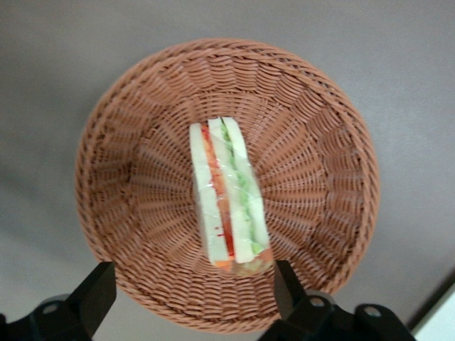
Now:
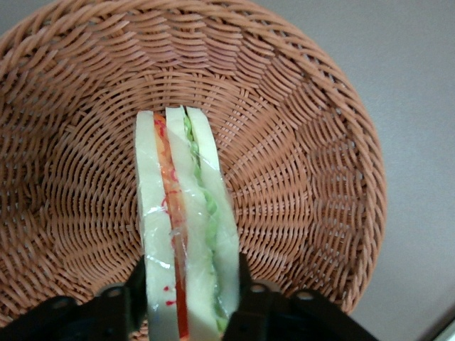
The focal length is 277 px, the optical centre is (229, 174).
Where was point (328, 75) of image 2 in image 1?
[321, 83]
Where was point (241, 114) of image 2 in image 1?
[264, 117]
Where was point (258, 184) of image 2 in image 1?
[281, 167]
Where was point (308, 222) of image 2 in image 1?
[324, 193]
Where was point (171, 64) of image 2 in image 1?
[211, 88]
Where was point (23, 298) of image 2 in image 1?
[126, 259]
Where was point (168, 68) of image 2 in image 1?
[209, 91]
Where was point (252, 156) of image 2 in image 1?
[275, 146]
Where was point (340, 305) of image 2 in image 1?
[352, 251]
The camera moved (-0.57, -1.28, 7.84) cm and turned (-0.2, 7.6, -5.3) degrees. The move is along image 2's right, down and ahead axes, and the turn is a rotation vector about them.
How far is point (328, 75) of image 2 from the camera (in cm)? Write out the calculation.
In image 1: (321, 83)
Lens distortion: small
Without the rotation = (321, 83) rotated by (0.2, -7.6, 5.3) degrees = (289, 92)
Shift in x = 289 - 328 = -39 px
Pixels from centre = 289 - 229 = 60 px
Depth = (focal length * move right - pixels from centre * move ahead) / shift = (277 * (-0.57) - 60 * 7.84) / (-39) = (-157.89 - 470.4) / (-39) = -628.29 / (-39) = 16.1 cm
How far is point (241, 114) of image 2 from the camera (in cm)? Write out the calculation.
In image 1: (264, 117)
Lens distortion: small
Without the rotation = (264, 117) rotated by (0.2, -7.6, 5.3) degrees = (232, 118)
Shift in x = 232 - 241 = -9 px, too small to triangulate
Depth by eye ≈ 20.9 cm
